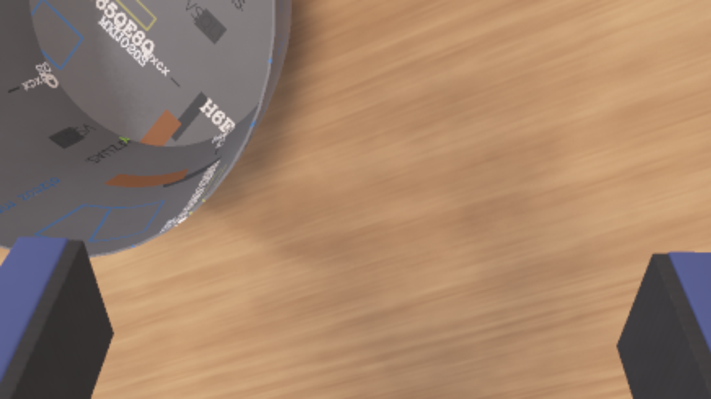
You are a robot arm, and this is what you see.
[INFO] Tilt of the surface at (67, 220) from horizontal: 76 deg
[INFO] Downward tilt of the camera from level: 71 deg
